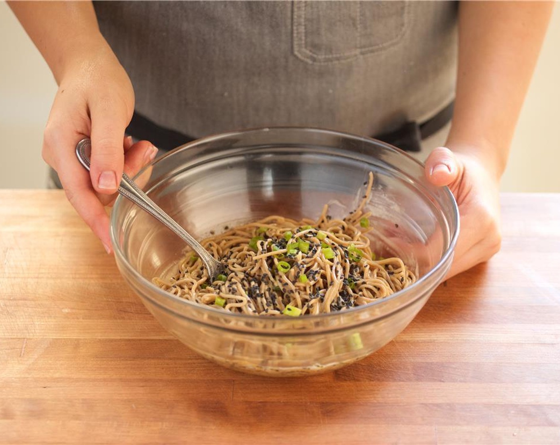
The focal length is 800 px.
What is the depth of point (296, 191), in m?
0.63
